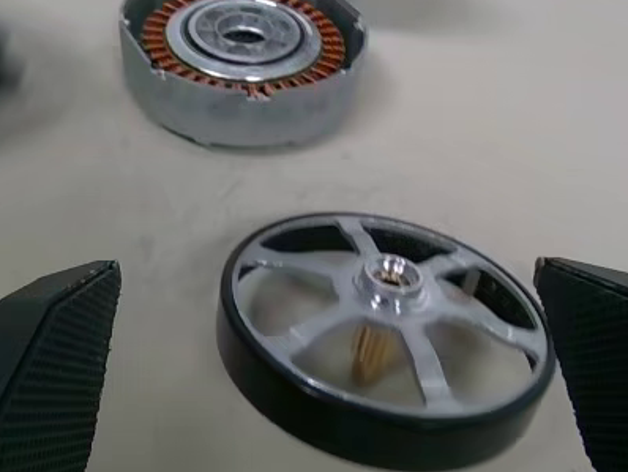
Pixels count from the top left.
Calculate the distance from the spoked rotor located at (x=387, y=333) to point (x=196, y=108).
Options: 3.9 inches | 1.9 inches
3.9 inches

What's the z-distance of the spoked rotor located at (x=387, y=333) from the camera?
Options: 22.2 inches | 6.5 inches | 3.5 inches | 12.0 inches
6.5 inches

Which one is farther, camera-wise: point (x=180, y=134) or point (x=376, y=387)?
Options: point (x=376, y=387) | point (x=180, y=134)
point (x=180, y=134)

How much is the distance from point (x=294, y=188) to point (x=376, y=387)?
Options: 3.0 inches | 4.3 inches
3.0 inches

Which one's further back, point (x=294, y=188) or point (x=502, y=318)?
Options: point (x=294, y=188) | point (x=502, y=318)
point (x=294, y=188)

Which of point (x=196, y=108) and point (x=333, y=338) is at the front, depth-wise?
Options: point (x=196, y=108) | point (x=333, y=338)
point (x=333, y=338)

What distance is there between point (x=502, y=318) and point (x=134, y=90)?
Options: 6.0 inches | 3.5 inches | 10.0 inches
6.0 inches

